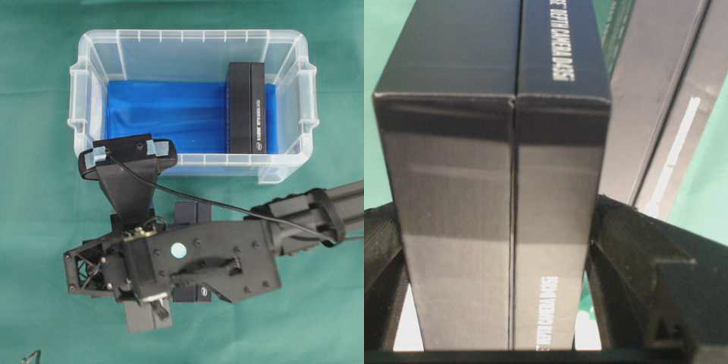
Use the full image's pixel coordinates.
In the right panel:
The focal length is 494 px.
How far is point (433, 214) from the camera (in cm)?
11.3
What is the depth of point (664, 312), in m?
0.09
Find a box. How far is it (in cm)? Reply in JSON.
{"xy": [452, 92], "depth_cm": 9.3}
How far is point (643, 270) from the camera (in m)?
0.10
